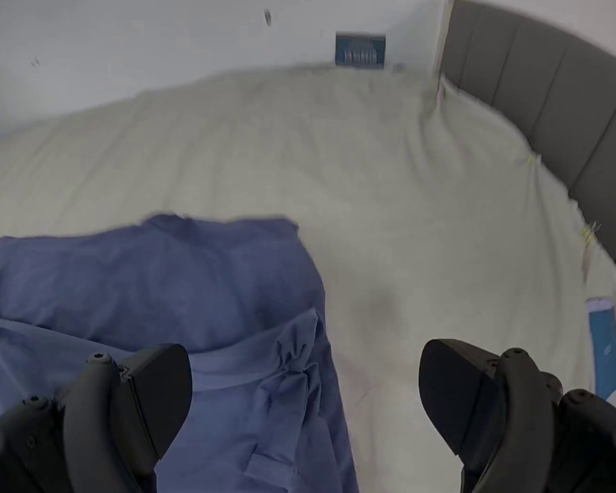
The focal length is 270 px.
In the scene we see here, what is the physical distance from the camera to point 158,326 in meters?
0.244

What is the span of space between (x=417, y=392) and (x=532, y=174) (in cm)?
44.9

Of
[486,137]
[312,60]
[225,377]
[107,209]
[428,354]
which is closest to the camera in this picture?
[428,354]

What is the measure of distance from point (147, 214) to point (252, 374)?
285 mm

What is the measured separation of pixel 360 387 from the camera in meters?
0.229

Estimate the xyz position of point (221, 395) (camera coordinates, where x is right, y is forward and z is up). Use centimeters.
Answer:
(-7.5, 20.9, -13.3)

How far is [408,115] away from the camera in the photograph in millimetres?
555

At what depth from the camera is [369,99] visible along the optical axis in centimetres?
61.8

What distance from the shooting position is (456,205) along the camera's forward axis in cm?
36.6

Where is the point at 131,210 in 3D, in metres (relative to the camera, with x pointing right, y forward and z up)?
(-0.277, 0.362, 0.051)

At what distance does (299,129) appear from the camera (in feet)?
1.669

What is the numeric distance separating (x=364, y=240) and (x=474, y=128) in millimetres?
419

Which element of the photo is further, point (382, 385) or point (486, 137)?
point (486, 137)

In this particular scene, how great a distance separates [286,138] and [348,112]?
187 millimetres

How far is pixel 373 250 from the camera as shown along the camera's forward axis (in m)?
0.324

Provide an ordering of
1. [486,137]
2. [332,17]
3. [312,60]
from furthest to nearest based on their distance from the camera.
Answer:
1. [312,60]
2. [332,17]
3. [486,137]

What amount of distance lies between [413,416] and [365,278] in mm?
157

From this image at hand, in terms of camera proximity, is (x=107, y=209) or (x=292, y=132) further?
(x=292, y=132)

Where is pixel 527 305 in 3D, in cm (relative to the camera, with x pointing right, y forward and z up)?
(27.1, 25.9, -8.0)

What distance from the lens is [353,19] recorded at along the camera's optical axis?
2.153 ft

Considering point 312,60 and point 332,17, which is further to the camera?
point 312,60

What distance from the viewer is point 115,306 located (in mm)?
255

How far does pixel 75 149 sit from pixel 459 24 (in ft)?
3.696
